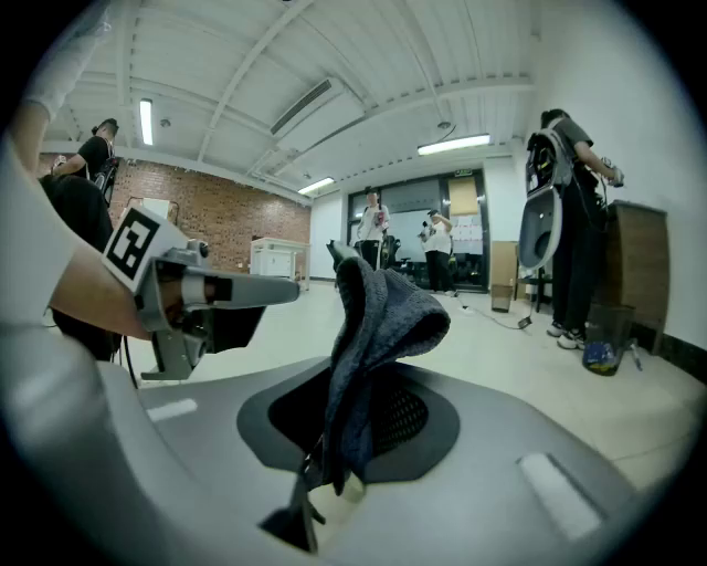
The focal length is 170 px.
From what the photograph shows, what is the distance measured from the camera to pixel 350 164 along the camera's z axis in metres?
3.431

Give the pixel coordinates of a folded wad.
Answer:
(378, 320)

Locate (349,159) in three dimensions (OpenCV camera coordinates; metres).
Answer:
(-0.121, -2.624, 3.280)

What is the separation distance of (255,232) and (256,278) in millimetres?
4519

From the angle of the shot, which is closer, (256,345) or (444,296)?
(256,345)

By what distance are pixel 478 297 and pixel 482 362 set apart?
2.181 m

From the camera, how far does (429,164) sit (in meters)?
2.996

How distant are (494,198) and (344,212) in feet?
11.405

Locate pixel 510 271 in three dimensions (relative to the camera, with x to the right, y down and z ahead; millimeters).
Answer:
(2500, -101, 2116)

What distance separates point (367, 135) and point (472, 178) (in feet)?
7.255

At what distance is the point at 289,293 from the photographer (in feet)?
0.504

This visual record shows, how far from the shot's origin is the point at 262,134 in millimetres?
2254

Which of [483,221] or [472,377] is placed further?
[483,221]

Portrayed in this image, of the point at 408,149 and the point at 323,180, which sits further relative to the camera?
the point at 323,180

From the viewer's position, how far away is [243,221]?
138.80 inches

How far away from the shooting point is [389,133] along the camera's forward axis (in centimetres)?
241.5

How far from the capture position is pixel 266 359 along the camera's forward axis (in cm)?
55.9

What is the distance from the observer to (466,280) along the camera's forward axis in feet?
9.488
